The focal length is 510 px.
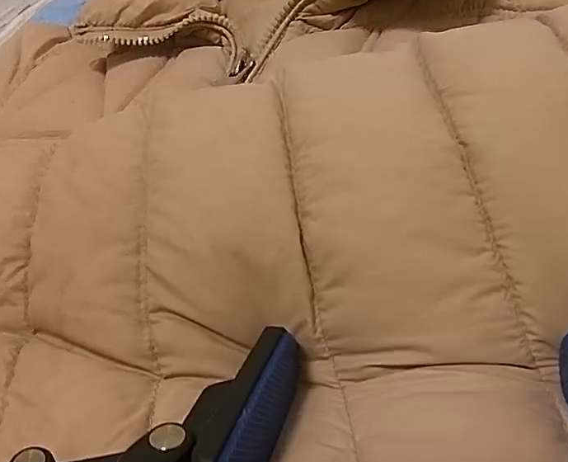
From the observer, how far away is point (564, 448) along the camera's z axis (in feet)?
0.260

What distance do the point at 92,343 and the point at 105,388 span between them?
0.015m

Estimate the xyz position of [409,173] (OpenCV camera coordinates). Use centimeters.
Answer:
(3.2, -1.5, 12.7)

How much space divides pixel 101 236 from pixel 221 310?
2.10 inches

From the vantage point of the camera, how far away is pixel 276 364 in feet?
0.333

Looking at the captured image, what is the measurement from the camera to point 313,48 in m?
0.206

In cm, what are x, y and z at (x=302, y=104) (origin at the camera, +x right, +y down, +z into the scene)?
(0.5, -3.7, 14.8)

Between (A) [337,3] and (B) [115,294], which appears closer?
(B) [115,294]

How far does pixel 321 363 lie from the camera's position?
11.0 centimetres

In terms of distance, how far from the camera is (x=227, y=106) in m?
0.157

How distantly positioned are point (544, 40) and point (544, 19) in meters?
0.018

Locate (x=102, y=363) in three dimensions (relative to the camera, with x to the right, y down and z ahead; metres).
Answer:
(-0.048, 0.033, 0.121)

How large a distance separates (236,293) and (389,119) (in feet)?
0.206

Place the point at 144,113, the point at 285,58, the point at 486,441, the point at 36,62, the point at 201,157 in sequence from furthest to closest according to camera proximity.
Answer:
1. the point at 36,62
2. the point at 285,58
3. the point at 144,113
4. the point at 201,157
5. the point at 486,441

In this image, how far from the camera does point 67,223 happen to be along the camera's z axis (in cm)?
15.9

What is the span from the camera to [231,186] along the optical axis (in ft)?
0.456

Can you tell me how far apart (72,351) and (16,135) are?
159 mm

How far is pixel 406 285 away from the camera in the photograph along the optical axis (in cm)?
11.1

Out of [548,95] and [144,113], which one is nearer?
[548,95]

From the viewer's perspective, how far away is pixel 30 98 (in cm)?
26.3

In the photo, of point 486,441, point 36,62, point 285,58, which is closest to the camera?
point 486,441

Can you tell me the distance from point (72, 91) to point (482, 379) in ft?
0.799
